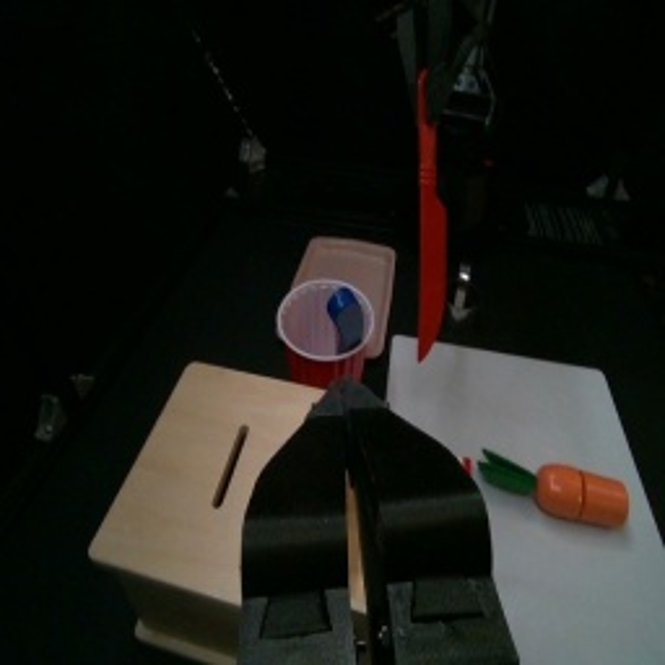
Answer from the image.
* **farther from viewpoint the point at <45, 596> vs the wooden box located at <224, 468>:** the point at <45, 596>
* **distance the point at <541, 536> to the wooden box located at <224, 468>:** 30 cm
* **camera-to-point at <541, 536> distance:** 38 cm
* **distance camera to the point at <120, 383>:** 50 cm
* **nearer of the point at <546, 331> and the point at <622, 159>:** the point at <546, 331>
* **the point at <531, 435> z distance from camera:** 46 cm
